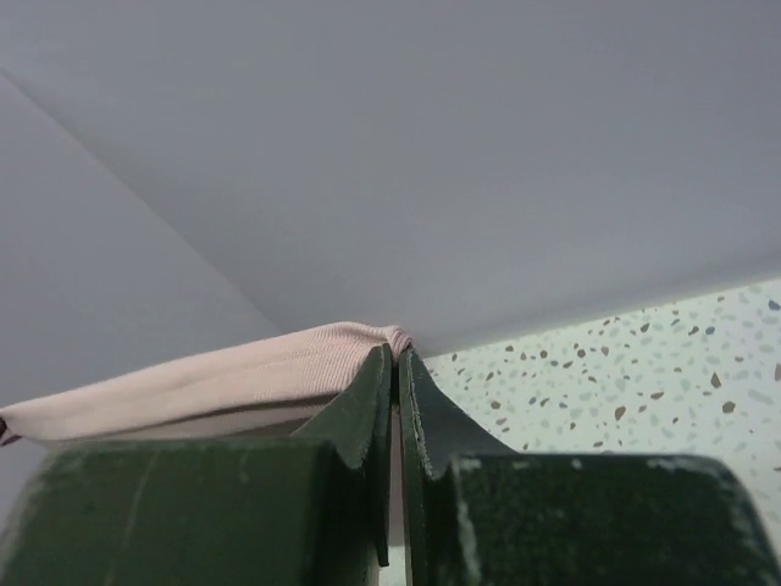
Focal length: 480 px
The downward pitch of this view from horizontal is 30 deg.
